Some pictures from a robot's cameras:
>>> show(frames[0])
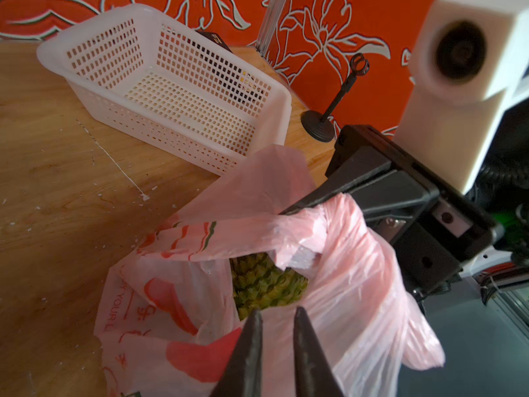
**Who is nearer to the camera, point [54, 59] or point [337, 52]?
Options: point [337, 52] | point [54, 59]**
point [54, 59]

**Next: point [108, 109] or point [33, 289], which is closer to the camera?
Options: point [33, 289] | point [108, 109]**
point [33, 289]

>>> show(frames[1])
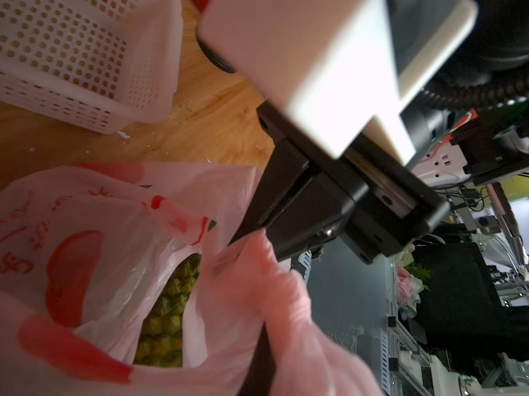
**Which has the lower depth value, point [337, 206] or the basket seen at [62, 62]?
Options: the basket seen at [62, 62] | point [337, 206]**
point [337, 206]

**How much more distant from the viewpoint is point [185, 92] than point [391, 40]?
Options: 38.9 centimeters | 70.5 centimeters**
38.9 centimeters

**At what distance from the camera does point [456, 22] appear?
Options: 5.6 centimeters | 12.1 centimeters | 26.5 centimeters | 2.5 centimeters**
5.6 centimeters

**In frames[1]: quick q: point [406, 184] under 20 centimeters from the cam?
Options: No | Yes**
Yes

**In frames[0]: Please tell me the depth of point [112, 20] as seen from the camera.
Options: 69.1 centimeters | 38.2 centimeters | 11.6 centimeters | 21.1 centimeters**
38.2 centimeters

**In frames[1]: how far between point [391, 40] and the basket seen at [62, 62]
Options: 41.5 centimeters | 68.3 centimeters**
41.5 centimeters

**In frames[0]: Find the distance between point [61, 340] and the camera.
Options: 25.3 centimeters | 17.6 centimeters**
25.3 centimeters

